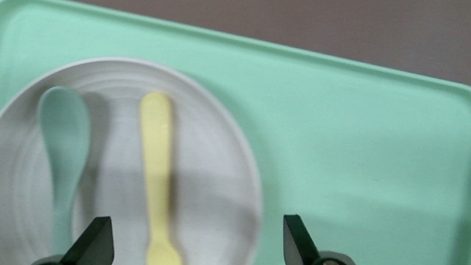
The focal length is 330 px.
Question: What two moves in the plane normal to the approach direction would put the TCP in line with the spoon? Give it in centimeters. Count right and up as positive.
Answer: [-9.6, 4.7]

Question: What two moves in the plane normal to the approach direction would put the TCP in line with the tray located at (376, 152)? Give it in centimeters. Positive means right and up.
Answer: [12.3, 1.7]

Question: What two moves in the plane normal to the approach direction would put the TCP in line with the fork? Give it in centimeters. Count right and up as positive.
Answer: [-2.9, -5.8]

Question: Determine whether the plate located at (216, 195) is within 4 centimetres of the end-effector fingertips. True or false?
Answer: False

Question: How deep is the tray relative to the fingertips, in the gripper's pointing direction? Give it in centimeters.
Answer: 7.3

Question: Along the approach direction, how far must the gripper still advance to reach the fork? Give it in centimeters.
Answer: 6.3

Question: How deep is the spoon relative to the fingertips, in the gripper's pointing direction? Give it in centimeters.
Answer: 6.9

